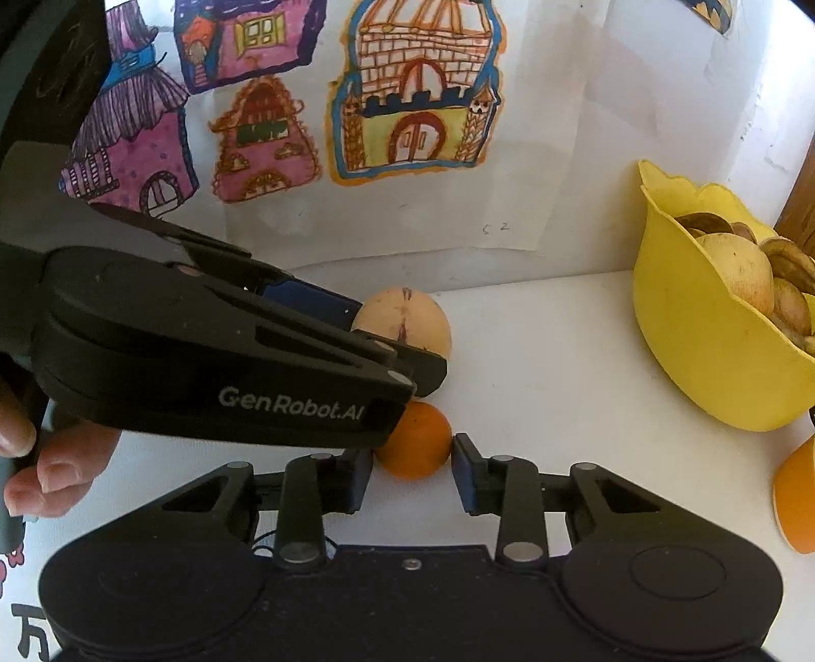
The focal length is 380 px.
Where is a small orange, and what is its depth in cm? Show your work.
Location: (415, 440)
Edge pixels: (395, 477), (441, 412)
Apparent size = √((441 - 395)² + (477 - 412)²) = 80 px
True size ≈ 3.3 cm
Distance from the camera = focal length · true size / apparent size = 380 · 3.3 / 80 = 15.7 cm
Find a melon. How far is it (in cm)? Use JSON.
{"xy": [407, 318], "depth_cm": 15.9}
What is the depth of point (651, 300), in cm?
19.7
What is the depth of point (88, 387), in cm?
4.3
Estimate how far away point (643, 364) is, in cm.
21.7
